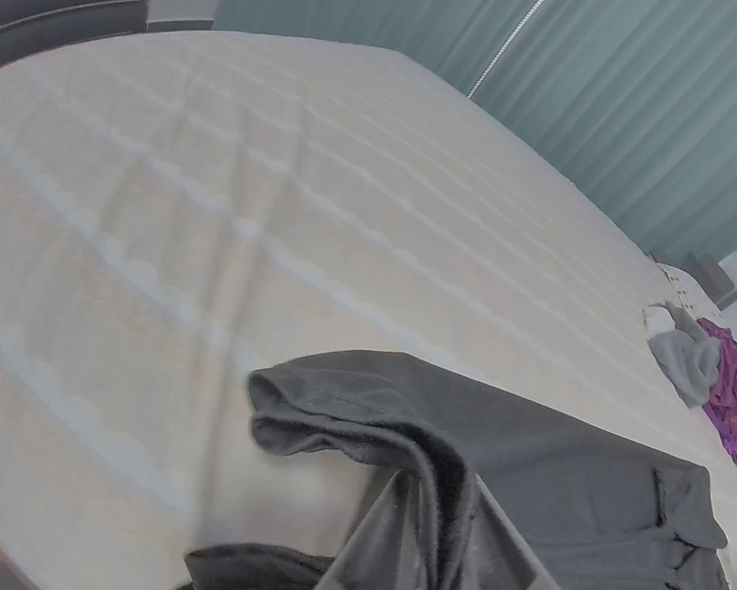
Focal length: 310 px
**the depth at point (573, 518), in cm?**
15.9

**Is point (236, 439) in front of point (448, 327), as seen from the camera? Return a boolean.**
True

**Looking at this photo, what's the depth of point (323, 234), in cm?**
25.0

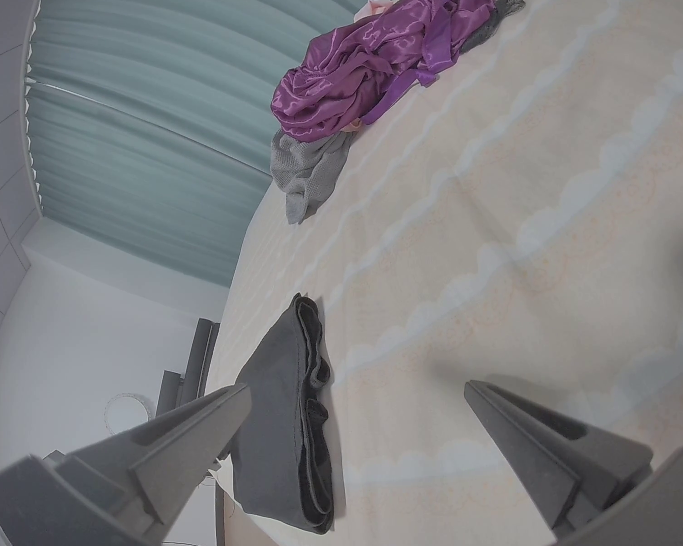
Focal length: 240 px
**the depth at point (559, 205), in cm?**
8.0

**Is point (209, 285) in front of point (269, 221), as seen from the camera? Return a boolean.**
False

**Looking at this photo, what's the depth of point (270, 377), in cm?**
24.2

